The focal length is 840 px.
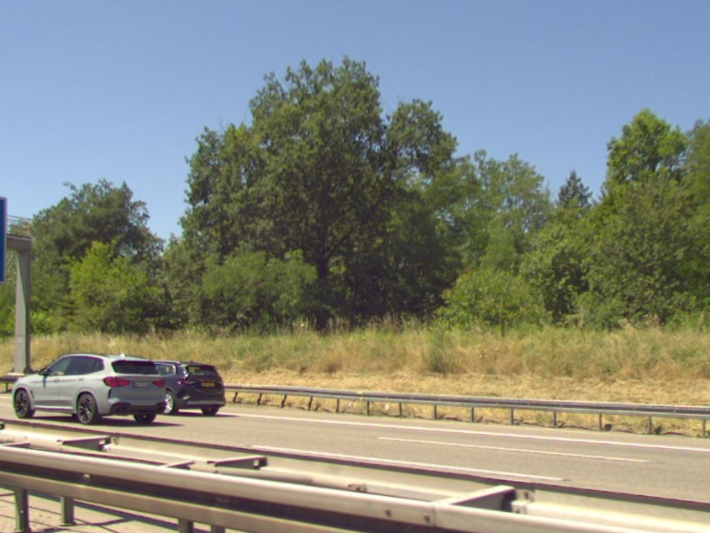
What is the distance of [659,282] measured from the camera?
35.4 m

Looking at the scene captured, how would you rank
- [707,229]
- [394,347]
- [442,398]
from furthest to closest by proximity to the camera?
1. [707,229]
2. [394,347]
3. [442,398]

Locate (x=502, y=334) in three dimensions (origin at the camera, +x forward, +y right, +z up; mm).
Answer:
(30641, 5373, -2421)

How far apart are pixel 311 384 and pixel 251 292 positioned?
8476 mm

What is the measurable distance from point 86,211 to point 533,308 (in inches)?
2220

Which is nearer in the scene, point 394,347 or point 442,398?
point 442,398

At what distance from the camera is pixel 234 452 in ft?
45.6

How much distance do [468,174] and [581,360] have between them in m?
34.3

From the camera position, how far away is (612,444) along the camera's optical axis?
1841cm

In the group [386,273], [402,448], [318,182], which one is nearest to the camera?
[402,448]

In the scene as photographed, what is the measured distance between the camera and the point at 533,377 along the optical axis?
26.9m

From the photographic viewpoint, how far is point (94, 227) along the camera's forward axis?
6964 centimetres

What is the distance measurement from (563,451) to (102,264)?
173 feet

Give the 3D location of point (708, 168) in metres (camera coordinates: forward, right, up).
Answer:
(53.51, 21.87, 5.82)

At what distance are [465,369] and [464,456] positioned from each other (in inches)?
580

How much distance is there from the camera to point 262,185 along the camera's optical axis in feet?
163

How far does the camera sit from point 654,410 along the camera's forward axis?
21201 mm

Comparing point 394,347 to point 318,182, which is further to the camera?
point 318,182

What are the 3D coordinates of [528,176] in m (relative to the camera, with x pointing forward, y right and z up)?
(62.35, 12.61, 6.29)

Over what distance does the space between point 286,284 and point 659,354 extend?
64.5 ft

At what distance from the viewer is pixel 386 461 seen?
514 inches

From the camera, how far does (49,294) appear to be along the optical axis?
6434 cm

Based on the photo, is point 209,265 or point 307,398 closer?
point 307,398
